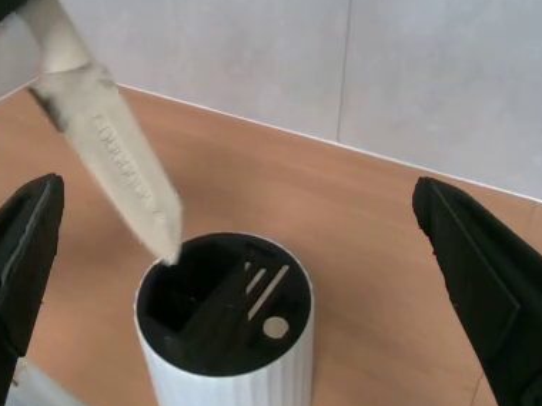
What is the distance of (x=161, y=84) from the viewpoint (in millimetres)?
1006

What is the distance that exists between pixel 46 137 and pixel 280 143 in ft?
1.641

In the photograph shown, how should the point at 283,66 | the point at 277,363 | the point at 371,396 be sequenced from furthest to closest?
the point at 283,66
the point at 371,396
the point at 277,363

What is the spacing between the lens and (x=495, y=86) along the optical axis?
2.207 feet

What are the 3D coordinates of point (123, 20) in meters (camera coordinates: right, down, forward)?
(-0.311, -0.386, 0.948)

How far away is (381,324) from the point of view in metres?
0.598

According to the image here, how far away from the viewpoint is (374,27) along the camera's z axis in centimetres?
70.3

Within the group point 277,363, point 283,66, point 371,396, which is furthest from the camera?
point 283,66

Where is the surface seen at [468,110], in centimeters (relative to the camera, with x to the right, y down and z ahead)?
(28.0, -13.4, 71.1)

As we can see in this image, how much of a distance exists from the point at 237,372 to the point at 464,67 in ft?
1.779

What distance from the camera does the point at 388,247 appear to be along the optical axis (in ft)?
2.280

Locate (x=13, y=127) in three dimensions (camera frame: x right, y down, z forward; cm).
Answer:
(-58.5, -17.3, 99.1)

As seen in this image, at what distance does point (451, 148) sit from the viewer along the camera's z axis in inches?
30.07

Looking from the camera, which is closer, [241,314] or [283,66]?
[241,314]

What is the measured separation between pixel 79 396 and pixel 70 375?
0.034 m

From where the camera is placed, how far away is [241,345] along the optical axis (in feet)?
1.165

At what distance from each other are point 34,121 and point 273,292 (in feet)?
2.786

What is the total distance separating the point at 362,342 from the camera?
0.579m

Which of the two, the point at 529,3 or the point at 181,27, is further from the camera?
the point at 181,27

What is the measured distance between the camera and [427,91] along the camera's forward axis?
725 mm

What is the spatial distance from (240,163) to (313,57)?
0.221 metres

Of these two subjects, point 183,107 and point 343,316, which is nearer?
point 343,316

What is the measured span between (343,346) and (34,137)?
0.776m
